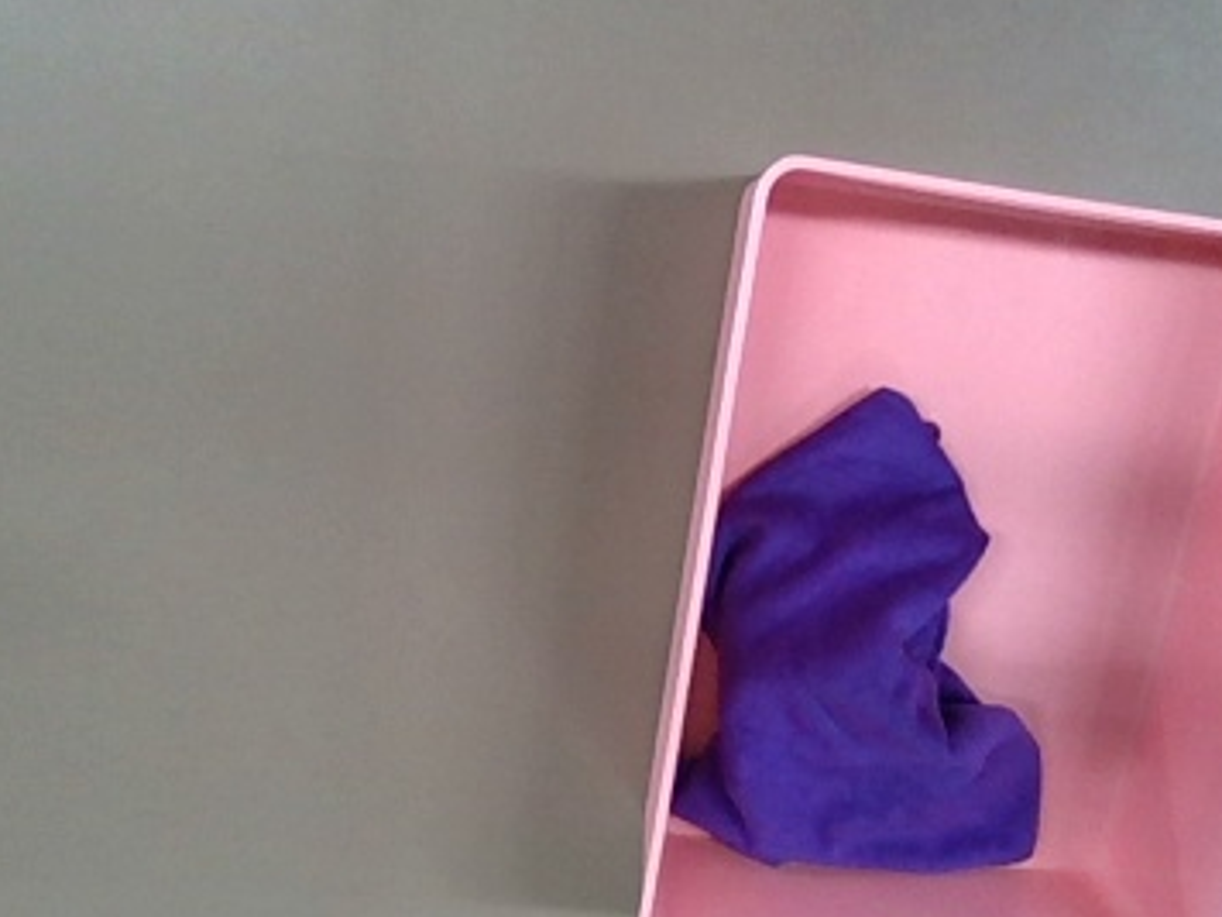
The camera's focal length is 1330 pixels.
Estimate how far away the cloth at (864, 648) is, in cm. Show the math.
True size ≈ 20.9 cm
Opposite edges: (853, 864), (878, 391)
Apparent size = √((878 − 853)² + (864 − 391)²) = 474 px
Depth = focal length × true size / apparent size = 1330 × 20.9 / 474 = 58.6 cm
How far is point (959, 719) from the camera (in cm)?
57.5
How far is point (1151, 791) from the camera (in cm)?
60.2
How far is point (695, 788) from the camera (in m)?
0.594
